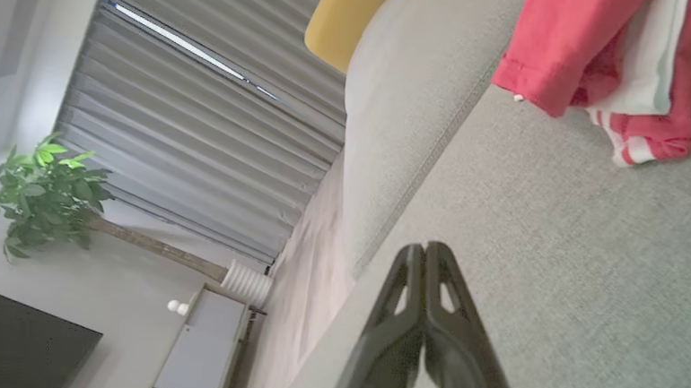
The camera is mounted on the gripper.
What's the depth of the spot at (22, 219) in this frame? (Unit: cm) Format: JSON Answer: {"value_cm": 320}
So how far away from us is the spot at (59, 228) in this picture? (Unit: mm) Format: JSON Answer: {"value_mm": 3293}
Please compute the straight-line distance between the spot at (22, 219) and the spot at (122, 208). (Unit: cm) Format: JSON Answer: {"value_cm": 99}
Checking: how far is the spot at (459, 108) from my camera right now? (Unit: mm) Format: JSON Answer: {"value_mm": 576}
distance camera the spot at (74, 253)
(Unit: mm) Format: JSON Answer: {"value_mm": 3413}
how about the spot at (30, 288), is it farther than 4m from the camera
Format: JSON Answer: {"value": false}
